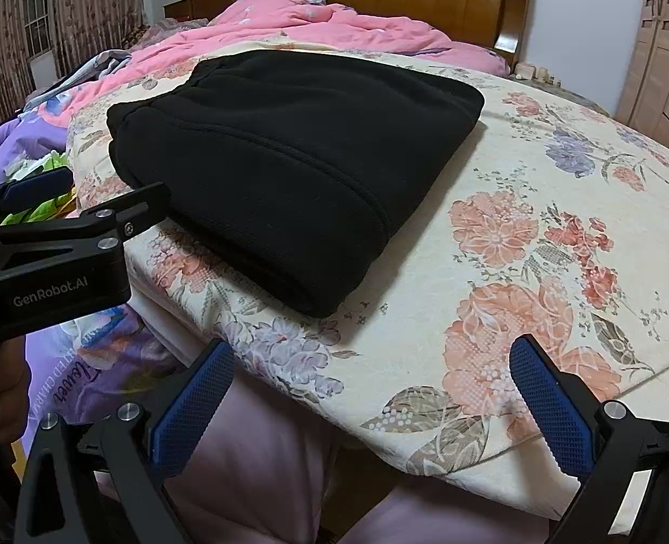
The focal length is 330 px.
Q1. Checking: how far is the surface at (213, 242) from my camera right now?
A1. Approx. 17.8 cm

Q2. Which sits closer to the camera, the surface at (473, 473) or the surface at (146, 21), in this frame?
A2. The surface at (473, 473)

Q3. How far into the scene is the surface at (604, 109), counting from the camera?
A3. Approx. 120.6 cm

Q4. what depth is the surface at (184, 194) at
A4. Approx. 17.7 cm

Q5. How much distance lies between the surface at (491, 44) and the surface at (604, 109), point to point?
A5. Approx. 75.0 cm

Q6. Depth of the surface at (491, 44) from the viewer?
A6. Approx. 127.6 cm

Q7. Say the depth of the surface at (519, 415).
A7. Approx. 13.0 cm

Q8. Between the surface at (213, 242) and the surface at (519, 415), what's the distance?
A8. Approx. 18.3 cm

